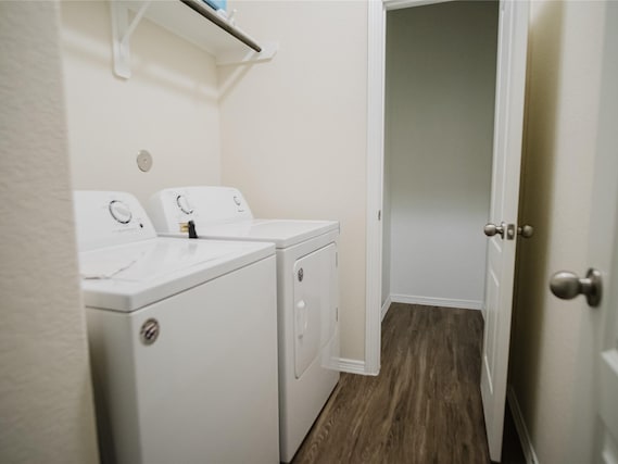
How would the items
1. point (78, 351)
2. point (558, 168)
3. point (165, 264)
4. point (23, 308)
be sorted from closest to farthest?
point (23, 308) < point (78, 351) < point (165, 264) < point (558, 168)

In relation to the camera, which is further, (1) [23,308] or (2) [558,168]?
(2) [558,168]

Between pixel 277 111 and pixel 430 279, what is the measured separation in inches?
81.4

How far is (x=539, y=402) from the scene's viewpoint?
129 centimetres

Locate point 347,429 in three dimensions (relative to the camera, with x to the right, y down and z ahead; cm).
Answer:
(17, 90, 160)

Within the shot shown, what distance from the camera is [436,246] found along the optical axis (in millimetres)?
3183

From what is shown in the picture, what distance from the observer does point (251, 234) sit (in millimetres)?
1400

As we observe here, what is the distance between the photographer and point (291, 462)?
1.41 meters

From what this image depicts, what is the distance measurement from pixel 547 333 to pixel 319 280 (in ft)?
2.89

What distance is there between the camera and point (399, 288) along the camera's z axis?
3.34 metres

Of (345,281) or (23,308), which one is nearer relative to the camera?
(23,308)

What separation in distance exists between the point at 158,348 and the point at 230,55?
6.24 ft

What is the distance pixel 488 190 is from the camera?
9.82 ft

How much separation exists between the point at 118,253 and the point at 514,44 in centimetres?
154

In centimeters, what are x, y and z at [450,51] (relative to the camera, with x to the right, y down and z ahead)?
(119, -152, 298)

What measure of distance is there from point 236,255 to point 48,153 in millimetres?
564

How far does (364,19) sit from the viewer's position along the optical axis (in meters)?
1.89

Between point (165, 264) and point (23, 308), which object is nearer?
point (23, 308)

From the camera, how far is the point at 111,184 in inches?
60.1

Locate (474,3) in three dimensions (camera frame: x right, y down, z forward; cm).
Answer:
(135, -186, 287)

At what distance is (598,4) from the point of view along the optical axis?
86cm

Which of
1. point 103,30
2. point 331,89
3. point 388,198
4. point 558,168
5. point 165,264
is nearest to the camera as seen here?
point 165,264

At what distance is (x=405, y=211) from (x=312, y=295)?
1.97m
